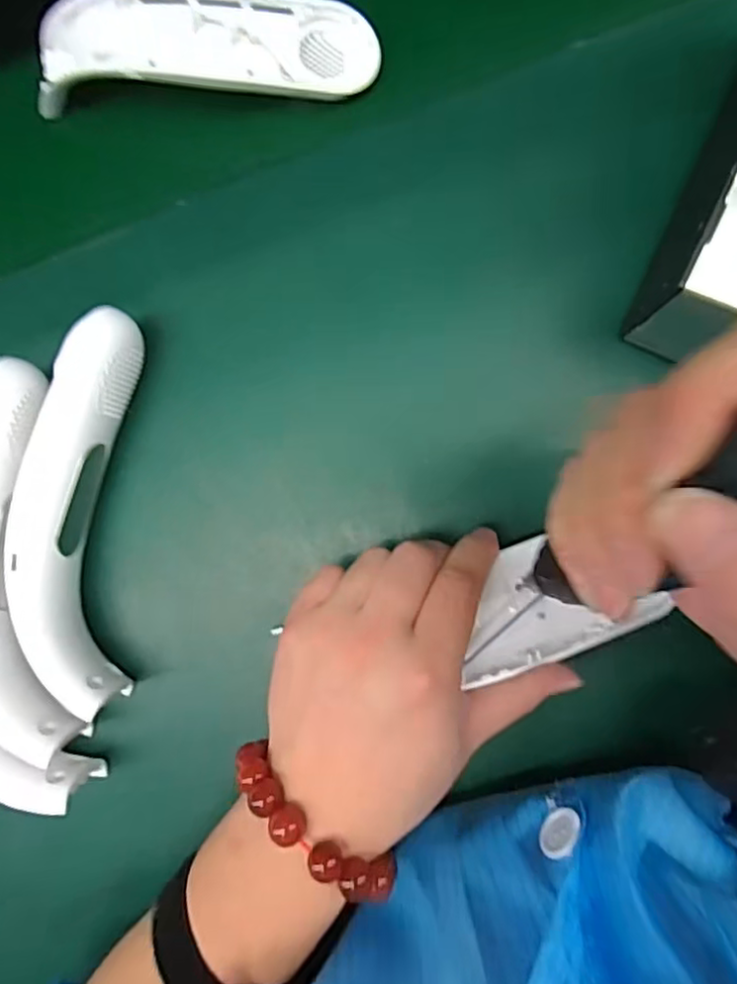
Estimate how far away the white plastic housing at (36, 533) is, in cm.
32.2
